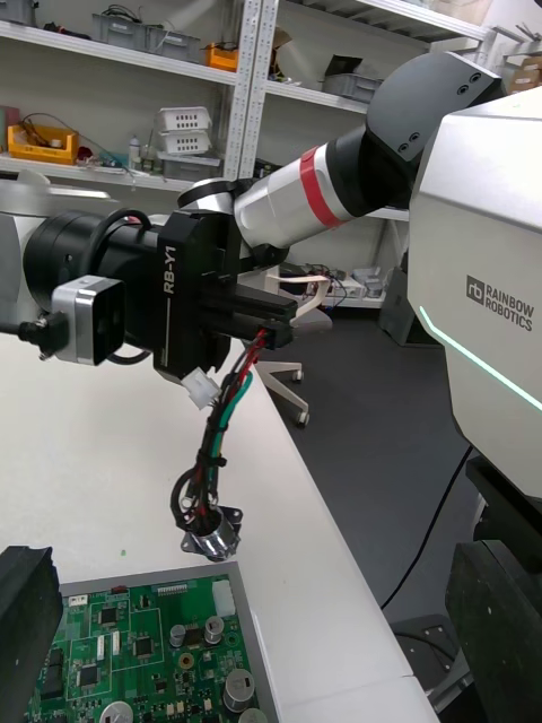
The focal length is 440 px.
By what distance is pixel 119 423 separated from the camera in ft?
2.420

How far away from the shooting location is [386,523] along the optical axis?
1.790 metres

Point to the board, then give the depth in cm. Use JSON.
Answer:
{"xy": [136, 650], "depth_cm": 29.0}

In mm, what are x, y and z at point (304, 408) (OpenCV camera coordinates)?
(191, 251, 2287)

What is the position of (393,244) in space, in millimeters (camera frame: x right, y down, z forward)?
(1052, -960, 3688)

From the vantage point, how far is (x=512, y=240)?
0.247 m

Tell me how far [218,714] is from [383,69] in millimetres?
3602

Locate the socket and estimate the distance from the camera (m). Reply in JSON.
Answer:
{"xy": [213, 531], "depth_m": 0.260}

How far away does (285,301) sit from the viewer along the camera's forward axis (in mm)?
272

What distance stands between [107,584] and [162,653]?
6.6cm

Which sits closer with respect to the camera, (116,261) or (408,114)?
(116,261)

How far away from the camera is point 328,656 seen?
0.463 meters

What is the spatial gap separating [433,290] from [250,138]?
2.767 m

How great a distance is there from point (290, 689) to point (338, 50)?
3.421 metres

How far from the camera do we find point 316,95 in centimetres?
275.4

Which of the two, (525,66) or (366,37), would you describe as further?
(366,37)

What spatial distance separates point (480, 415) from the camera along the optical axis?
13.98 inches

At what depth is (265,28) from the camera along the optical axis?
2.492 meters

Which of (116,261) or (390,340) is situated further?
(390,340)
